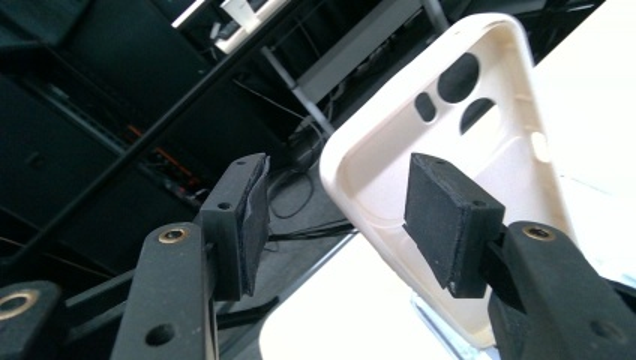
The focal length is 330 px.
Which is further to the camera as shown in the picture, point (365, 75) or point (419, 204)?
point (365, 75)

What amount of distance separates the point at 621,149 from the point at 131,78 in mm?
1556

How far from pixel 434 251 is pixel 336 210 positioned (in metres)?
1.287

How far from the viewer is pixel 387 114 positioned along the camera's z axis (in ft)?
0.341

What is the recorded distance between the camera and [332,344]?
263 millimetres

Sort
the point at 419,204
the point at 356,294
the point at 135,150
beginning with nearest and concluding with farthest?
the point at 419,204, the point at 356,294, the point at 135,150

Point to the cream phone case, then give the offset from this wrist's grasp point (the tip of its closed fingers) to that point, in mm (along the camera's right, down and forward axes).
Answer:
[450,150], offset (42, -13, 15)

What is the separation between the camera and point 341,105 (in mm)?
1905

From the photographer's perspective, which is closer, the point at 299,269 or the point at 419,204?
the point at 419,204

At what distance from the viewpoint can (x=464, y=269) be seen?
7.8 cm

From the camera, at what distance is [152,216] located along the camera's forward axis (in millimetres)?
1270

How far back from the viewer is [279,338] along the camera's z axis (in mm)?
306

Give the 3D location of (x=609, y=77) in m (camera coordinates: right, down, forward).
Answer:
(0.247, -0.087, 0.273)

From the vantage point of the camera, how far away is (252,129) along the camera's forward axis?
5.048 feet

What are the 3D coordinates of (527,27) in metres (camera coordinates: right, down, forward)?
(0.479, -0.348, 0.738)

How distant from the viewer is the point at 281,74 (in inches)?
54.34

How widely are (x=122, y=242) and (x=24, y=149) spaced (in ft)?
1.366

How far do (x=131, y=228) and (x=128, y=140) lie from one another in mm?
547
